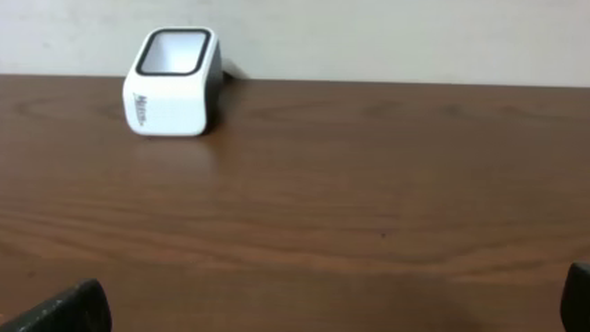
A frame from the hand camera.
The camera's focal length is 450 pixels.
depth of point (432, 100)	21.5 inches
point (148, 300) observed depth	12.2 inches
distant one of point (449, 127), point (280, 35)	Point (280, 35)
point (562, 17) distance from point (432, 100)	7.3 inches
point (449, 127) ↔ point (148, 300) distance	13.7 inches
depth to point (391, 227)	14.1 inches
point-to-point distance point (391, 227)–point (280, 35)	12.9 inches
